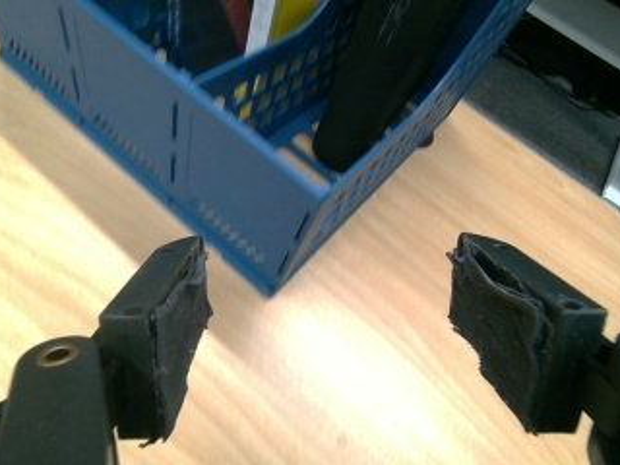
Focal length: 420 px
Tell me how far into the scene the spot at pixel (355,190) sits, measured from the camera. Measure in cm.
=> about 22.8 cm
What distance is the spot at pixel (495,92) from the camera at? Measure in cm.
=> about 173.5 cm
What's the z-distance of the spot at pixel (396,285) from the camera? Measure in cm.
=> about 27.6 cm
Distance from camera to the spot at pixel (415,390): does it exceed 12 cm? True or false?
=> true
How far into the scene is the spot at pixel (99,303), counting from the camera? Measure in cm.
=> about 21.6 cm
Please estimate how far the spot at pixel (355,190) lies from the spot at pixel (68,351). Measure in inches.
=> about 7.1 in
